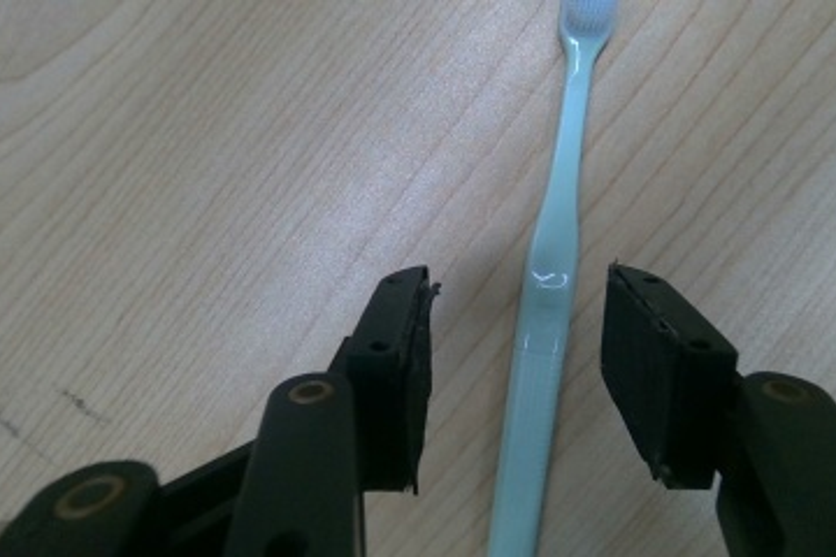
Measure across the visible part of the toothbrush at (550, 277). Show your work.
Physical size ≈ 1.2 cm
Edges: (525, 274), (574, 281)
Size in the image = sqrt((574 - 525)^2 + (281 - 274)^2) = 49 px
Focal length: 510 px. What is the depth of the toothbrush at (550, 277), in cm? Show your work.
Depth = focal length * physical size / size in the image = 510 * 1.2 / 49 = 12.5 cm
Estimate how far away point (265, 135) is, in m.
0.130
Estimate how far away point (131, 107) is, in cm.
13.1
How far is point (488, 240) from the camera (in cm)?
13.0
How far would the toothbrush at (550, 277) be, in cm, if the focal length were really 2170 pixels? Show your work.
Depth = focal length * physical size / size in the image = 2170 * 1.2 / 49 = 53.1 cm
